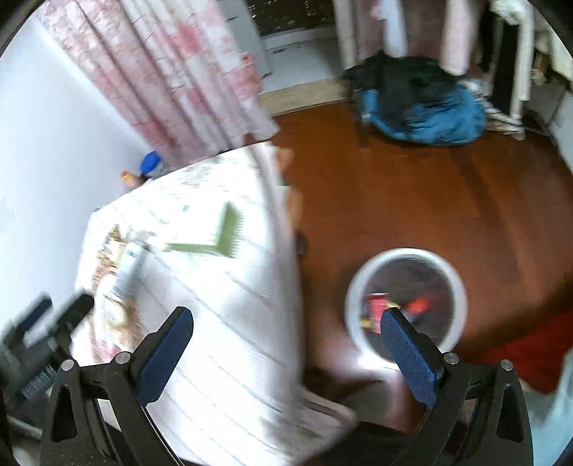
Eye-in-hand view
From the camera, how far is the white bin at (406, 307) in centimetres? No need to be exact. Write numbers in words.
fifty-three centimetres

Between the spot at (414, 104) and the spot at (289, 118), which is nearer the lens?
the spot at (414, 104)

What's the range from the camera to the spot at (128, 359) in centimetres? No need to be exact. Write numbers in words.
six centimetres

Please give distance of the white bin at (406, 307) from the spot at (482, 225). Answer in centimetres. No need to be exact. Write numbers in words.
fifty-one centimetres

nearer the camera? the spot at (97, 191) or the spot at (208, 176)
the spot at (208, 176)

